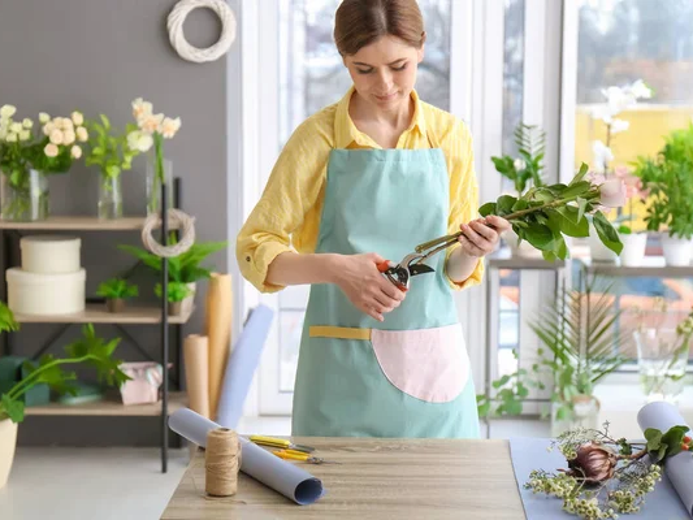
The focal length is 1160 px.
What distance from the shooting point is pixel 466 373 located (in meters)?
2.39

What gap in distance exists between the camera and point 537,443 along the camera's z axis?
84.5 inches

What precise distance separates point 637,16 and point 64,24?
236 centimetres

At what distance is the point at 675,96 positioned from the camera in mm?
4954

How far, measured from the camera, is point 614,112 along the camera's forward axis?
15.4 feet

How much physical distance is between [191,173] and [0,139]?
75 cm

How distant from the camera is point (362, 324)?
2.31m

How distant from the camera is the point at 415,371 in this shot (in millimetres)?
2305

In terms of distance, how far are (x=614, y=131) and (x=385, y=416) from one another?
2.74 meters

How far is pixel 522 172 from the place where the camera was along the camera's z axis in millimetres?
4612

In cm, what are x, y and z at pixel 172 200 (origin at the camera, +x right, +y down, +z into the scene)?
(-69, -23, 458)

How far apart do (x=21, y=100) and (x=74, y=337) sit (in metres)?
0.97

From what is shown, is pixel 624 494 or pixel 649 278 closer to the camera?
pixel 624 494

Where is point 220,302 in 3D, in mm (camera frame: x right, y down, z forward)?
(-483, 162, 4443)

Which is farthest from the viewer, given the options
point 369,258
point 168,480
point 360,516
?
point 168,480

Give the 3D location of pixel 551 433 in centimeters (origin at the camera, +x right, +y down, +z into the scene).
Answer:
(85, 72, 480)

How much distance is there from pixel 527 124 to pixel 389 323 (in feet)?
9.40

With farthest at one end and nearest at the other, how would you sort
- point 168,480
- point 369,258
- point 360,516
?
point 168,480 → point 369,258 → point 360,516

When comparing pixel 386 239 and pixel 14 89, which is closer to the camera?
pixel 386 239

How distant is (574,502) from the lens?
1803 mm

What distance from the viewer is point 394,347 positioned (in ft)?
7.56

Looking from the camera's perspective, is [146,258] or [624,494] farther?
[146,258]

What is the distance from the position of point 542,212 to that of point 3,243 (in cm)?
311
